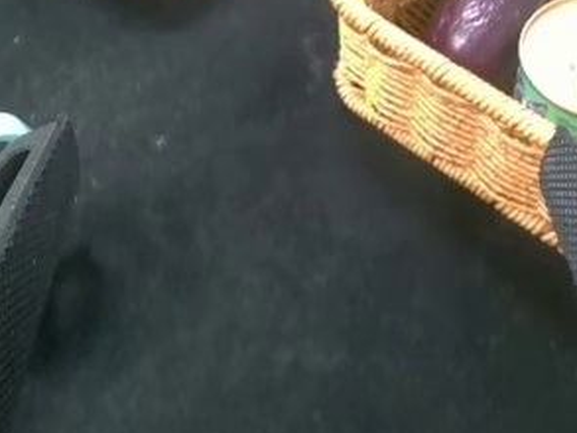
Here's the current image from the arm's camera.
Q: Depth to point (146, 382), please. Use a full sentence.
A: The distance between the lens and point (146, 382) is 26.4 cm.
Q: Tell me whether point (197, 121) is closer to the camera than point (355, 284). True or false?
A: False.
Q: Of the two, point (62, 44) and point (109, 264), which one is farther back? Use a full sentence.
A: Comparing how far point (62, 44) and point (109, 264) are from the camera, the farther is point (62, 44).
Q: Camera distance of point (174, 329)? Use a full sentence.
A: The distance from the camera to point (174, 329) is 27.2 cm.
Q: What distance is point (239, 154) from the camera at? Use a full sentence.
A: From where the picture was taken, point (239, 154) is about 30.4 cm away.
Q: Any idea how far point (197, 121) is from point (355, 284)? Use a full sentence.
A: Between point (197, 121) and point (355, 284), the distance is 11.4 cm.
